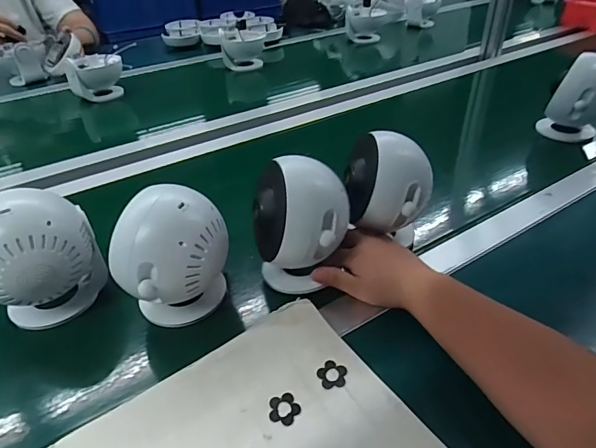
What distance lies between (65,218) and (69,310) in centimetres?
11.0

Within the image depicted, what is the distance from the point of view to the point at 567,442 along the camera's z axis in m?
0.29

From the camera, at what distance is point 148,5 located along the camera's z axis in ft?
7.51

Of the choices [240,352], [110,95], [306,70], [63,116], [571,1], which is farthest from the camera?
[306,70]

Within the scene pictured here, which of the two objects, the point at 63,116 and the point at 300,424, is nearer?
the point at 300,424

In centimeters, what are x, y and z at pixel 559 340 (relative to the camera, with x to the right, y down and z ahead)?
(20.3, 9.0, 32.7)

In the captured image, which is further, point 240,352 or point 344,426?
point 240,352

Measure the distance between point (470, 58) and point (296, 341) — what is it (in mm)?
1034

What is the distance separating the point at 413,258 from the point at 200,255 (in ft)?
0.71

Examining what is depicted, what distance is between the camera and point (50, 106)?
1.09 metres

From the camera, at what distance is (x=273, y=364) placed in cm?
38.8

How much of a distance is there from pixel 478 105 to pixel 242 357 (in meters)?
1.09

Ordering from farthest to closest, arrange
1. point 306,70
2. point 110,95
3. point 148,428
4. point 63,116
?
point 306,70 > point 63,116 > point 110,95 > point 148,428

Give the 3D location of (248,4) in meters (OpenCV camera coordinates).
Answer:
(-0.281, -1.239, 2.396)

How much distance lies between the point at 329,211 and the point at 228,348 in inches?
6.33

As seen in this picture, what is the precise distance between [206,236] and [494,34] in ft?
3.45

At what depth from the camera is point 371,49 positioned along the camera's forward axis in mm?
1359

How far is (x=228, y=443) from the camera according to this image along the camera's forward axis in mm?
335

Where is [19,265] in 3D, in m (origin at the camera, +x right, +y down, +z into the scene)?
(-0.251, 0.038, 0.383)

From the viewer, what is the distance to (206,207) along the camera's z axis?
1.355 ft

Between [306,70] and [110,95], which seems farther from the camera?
[306,70]

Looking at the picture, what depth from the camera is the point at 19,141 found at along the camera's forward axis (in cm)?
116.3

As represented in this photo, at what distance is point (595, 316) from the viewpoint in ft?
1.41
